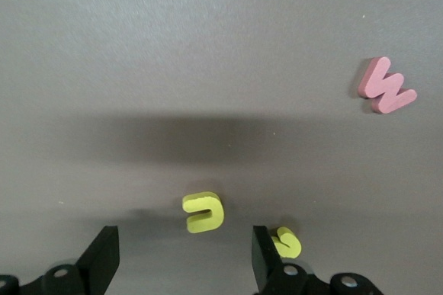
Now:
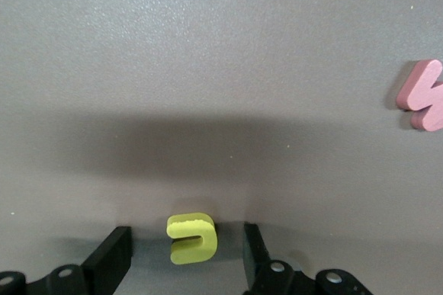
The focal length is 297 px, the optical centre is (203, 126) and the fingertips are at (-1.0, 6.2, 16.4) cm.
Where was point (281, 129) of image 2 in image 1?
[268, 120]
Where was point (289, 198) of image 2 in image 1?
[279, 176]
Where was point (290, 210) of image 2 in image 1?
[281, 185]
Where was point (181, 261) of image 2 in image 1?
[196, 230]
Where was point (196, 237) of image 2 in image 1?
[206, 211]
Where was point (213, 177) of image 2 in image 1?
[216, 163]
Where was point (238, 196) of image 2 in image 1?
[238, 176]
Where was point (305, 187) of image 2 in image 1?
[291, 165]
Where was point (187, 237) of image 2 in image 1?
[200, 211]
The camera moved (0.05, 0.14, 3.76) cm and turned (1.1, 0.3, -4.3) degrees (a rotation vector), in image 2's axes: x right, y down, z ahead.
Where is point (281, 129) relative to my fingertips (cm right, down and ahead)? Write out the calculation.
Match in image 1: (268, 120)
Lens distortion: small
Without the rotation = (268, 120) rotated by (-1.1, -0.3, 4.3) degrees = (266, 131)
Disparity in x = 266 − 281 = -15 px
Pixels from centre = 266 − 203 = 63 px
Depth = (focal length × move right − pixels from centre × move ahead) ÷ disparity = (297 × 0.05 − 63 × 3.76) ÷ (-15) = (14.85 − 236.88) ÷ (-15) = -222.03 ÷ (-15) = 14.8 cm
Right of the camera = (x − centre x) × depth ÷ focal length = (281 − 203) × 14.8 ÷ 297 = 3.9 cm
Down from the camera = (y − centre y) × depth ÷ focal length = (129 − 126) × 14.8 ÷ 297 = 0.1 cm
From the fingertips = (right, down, depth) − fingertips = (3.9, 0.1, 14.8) − (-1.0, 6.2, 16.4) = (4.9, -6.1, -1.6) cm
Between the fingers? no
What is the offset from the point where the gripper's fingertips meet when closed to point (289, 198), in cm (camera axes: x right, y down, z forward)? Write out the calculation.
Match in image 1: (279, 176)
Lens distortion: small
Without the rotation = (279, 176) rotated by (-1.1, -0.3, 4.3) degrees = (273, 187)
Disparity in x = 273 − 289 = -16 px
Pixels from centre = 273 − 203 = 70 px
Depth = (focal length × move right − pixels from centre × move ahead) ÷ disparity = (297 × 0.05 − 70 × 3.76) ÷ (-16) = (14.85 − 263.2) ÷ (-16) = -248.35 ÷ (-16) = 15.5 cm
Right of the camera = (x − centre x) × depth ÷ focal length = (289 − 203) × 15.5 ÷ 297 = 4.5 cm
Down from the camera = (y − centre y) × depth ÷ focal length = (198 − 126) × 15.5 ÷ 297 = 3.8 cm
From the fingertips = (right, down, depth) − fingertips = (4.5, 3.8, 15.5) − (-1.0, 6.2, 16.4) = (5.5, -2.4, -0.9) cm
Between the fingers? no
